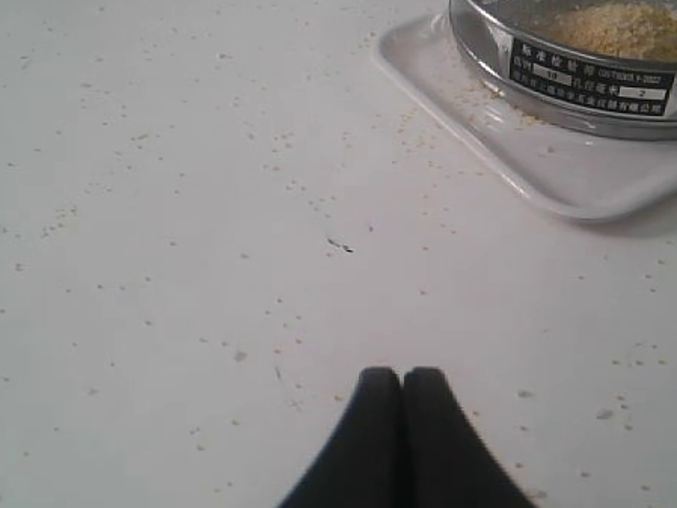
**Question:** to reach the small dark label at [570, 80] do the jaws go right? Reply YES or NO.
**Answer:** YES.

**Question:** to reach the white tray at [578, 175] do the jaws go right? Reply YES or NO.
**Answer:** YES.

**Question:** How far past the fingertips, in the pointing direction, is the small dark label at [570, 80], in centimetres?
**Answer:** Around 24.2 cm.

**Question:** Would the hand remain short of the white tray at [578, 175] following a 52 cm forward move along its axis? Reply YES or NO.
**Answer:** NO.

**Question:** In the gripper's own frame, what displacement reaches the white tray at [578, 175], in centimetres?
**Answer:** Right by 8.6 cm; down by 2.8 cm; forward by 23.0 cm.

